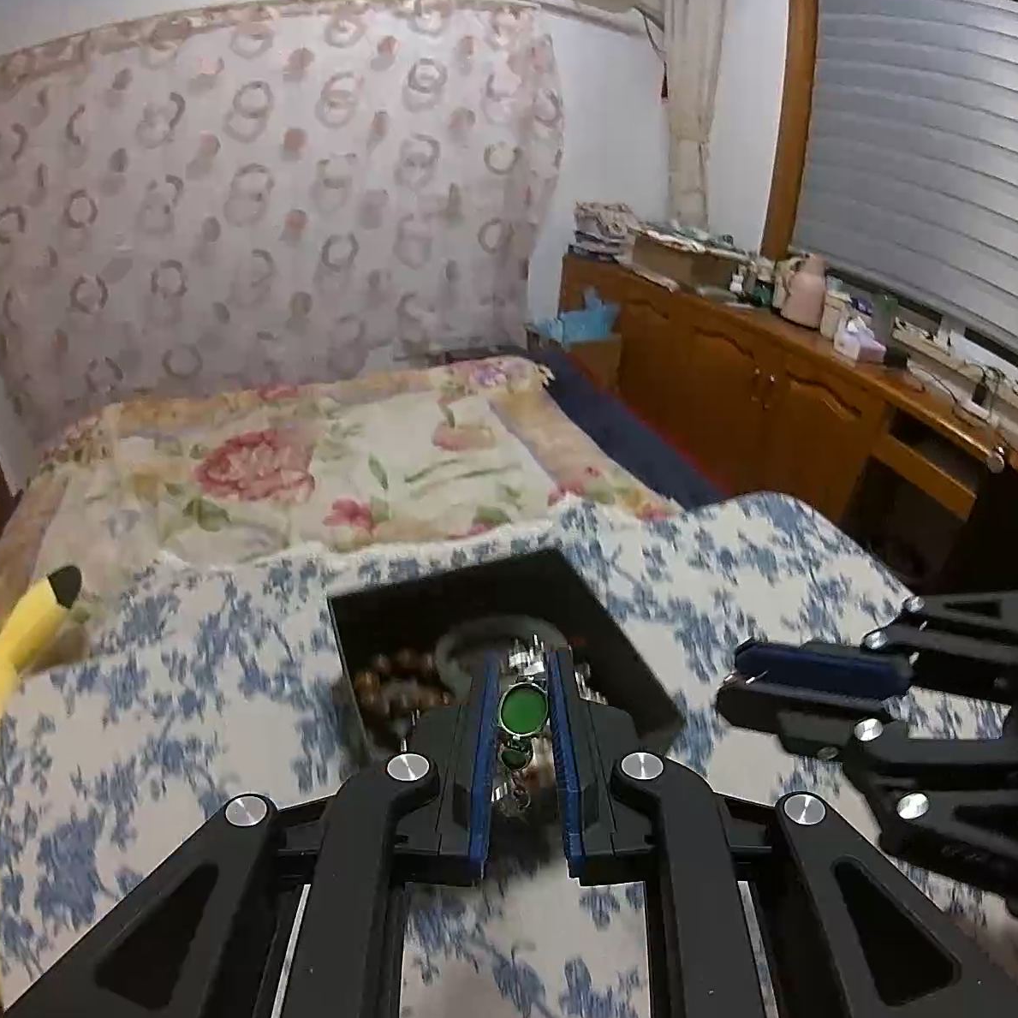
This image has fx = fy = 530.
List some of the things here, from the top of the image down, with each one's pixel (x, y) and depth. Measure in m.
1. pink thermos: [803, 305], 1.409 m
2. blue plastic bag: [595, 321], 1.845 m
3. tissue box: [854, 341], 1.201 m
4. wooden cabinet: [652, 378], 1.811 m
5. wooden cabinet: [721, 425], 1.584 m
6. wooden cabinet: [823, 427], 1.254 m
7. black box: [542, 585], 0.297 m

